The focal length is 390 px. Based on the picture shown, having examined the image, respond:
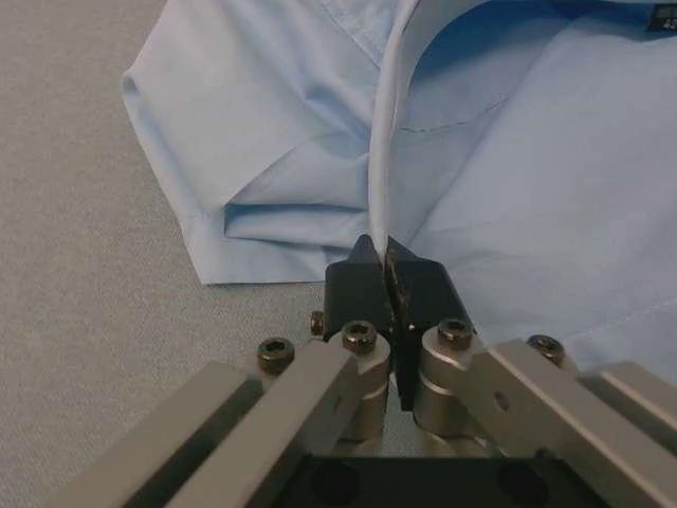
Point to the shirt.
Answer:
(529, 212)

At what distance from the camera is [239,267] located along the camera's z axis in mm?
169
